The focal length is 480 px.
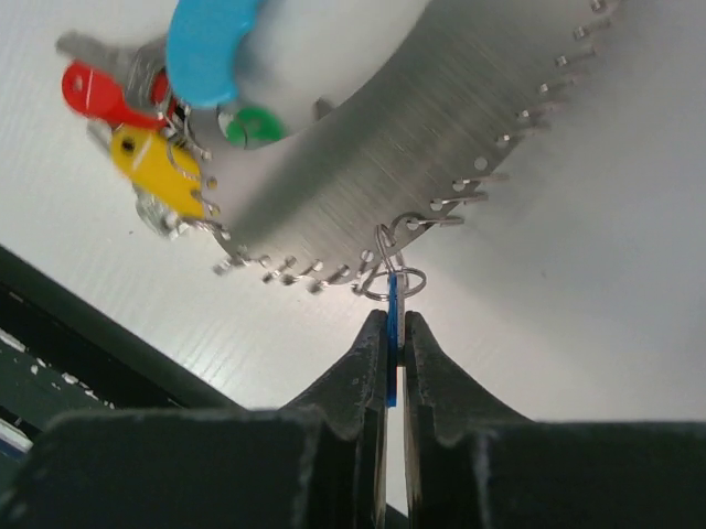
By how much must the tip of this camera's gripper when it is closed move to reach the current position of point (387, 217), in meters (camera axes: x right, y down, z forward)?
(-0.001, -0.034, 0.019)

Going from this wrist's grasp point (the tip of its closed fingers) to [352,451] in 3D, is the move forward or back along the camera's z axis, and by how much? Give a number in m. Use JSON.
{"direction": "back", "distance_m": 0.107}

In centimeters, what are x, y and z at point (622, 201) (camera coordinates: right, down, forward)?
(10.3, -2.4, 17.1)

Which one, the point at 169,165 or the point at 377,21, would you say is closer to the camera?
the point at 377,21

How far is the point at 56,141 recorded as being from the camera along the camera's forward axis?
0.21 m

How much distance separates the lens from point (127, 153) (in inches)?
7.77

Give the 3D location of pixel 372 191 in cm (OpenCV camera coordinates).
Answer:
(0.7, -2.6, 16.7)

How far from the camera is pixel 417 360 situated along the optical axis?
0.10 metres

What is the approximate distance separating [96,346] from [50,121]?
11.4 cm

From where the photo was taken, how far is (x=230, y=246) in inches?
7.60

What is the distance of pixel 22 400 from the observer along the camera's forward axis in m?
0.25

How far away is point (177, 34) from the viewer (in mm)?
169

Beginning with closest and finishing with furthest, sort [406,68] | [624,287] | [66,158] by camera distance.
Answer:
[406,68] < [624,287] < [66,158]

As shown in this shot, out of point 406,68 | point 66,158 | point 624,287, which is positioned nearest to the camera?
point 406,68

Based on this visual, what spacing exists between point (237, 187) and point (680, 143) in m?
0.16

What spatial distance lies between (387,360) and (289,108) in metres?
0.12

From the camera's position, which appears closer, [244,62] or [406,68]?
[406,68]

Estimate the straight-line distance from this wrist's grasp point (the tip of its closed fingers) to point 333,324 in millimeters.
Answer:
66

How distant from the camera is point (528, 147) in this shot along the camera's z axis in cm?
17.1

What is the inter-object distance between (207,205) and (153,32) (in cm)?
6.7

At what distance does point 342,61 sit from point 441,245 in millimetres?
79

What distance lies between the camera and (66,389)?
0.24m

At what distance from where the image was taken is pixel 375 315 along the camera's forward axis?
0.14 m

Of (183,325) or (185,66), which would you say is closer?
(185,66)

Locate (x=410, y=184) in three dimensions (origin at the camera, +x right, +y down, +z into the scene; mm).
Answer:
(21, -28, 165)

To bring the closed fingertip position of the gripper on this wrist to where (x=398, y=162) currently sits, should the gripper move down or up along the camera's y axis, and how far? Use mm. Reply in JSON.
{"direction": "up", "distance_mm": 53}

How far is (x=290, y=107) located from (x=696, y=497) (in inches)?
7.03
